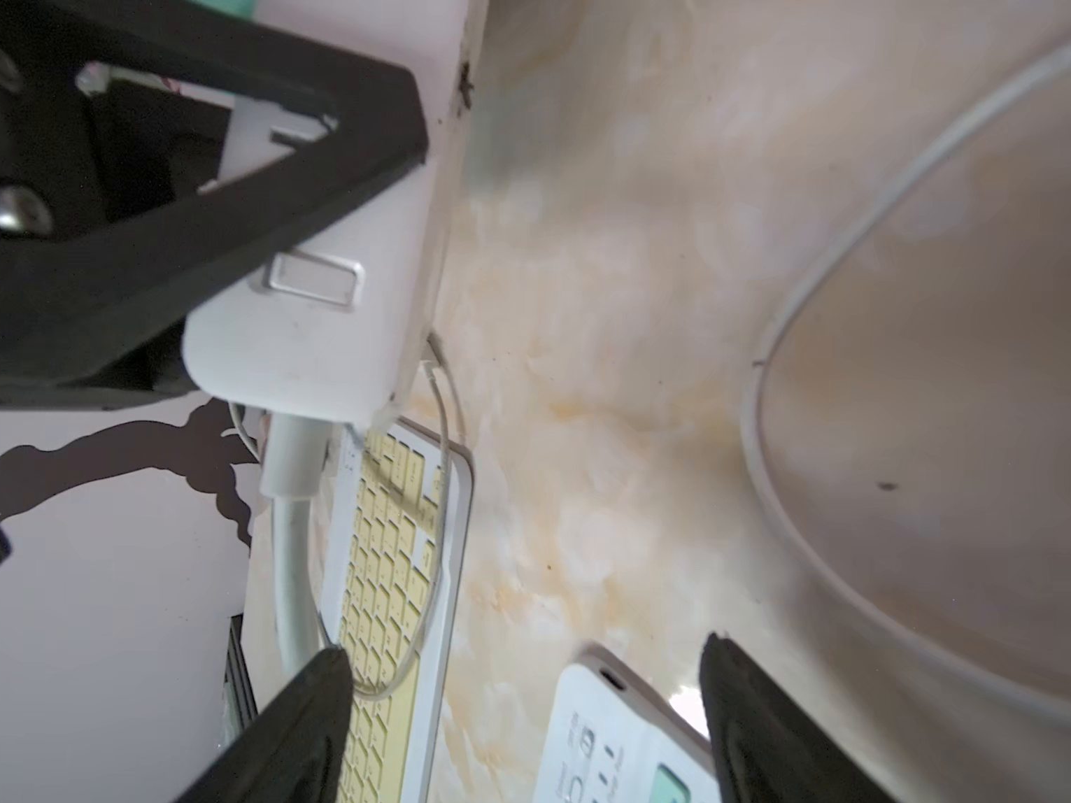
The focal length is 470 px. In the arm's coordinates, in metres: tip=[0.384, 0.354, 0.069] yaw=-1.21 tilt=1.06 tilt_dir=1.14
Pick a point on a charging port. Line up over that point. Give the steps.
Charging port: pixel (612, 679)
Going straight down, the gripper lands at: (674, 632)
Error right in the picture ≈ -0.023 m
Error up in the picture ≈ -0.017 m
Picture right, in the arm's axes = (cos(yaw), sin(yaw)) = (cos(-1.21), sin(-1.21)) = (0.353, -0.936)
Picture up, in the arm's axes = (-sin(yaw), cos(yaw)) = (0.936, 0.353)
Move = error right × picture right + error up × picture up = -0.023 × (0.353, -0.936) + (-0.017) × (0.936, 0.353) = (-0.024, 0.016) m
Goal = tip + move = (0.384, 0.354) + (-0.024, 0.016) = (0.360, 0.370) m
Distance to move = √((-0.024)² + 0.016²) = 0.029 m
Lined up before the move (within 0.02 m)? 0.029 ≥ 0.02, so no
